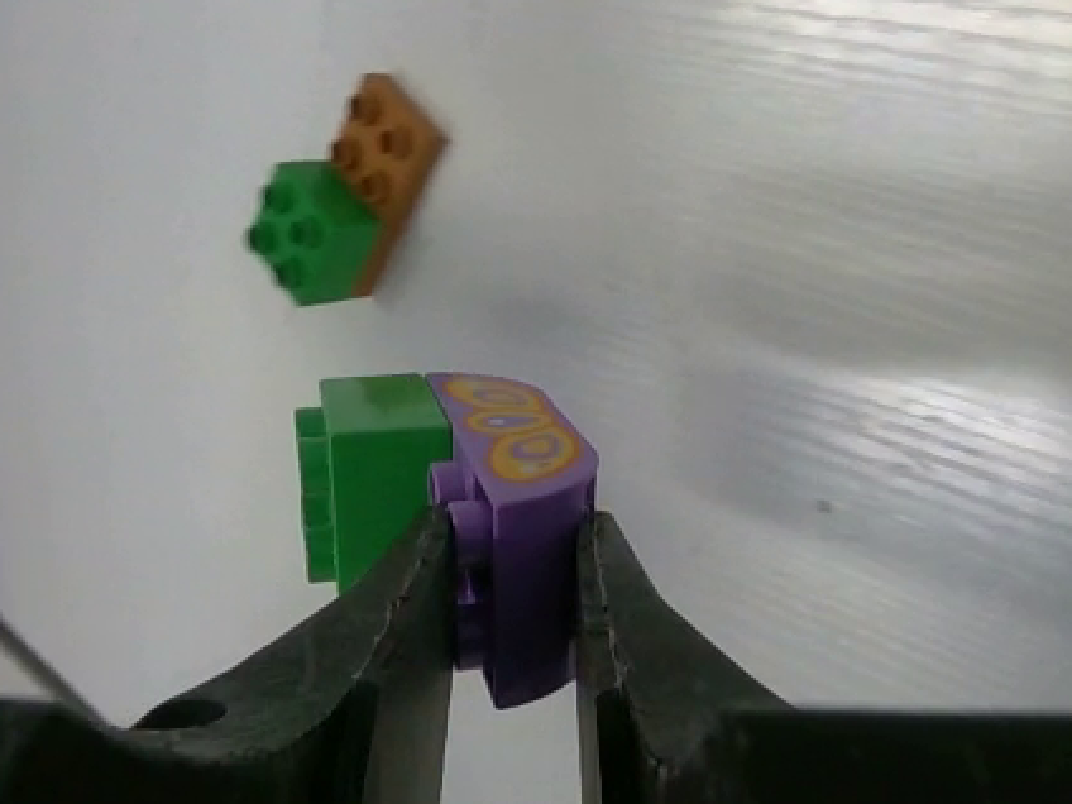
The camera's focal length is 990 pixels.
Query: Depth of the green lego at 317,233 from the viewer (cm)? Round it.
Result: 29 centimetres.
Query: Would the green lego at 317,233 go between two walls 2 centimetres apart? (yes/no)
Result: No.
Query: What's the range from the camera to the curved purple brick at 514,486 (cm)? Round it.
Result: 14 centimetres.
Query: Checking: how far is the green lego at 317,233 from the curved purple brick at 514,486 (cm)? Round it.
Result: 18 centimetres.
